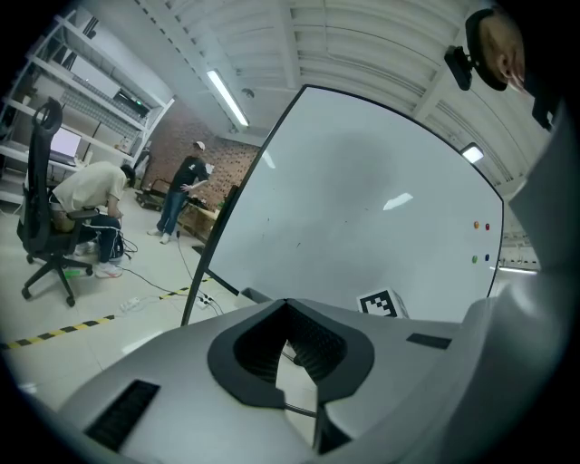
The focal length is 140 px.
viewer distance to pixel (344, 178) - 38.9 cm
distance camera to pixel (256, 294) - 40.9 cm
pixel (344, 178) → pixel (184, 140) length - 508.1 cm
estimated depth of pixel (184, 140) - 315.4 cm
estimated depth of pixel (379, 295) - 19.0 cm
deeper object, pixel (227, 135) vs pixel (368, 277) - pixel (227, 135)
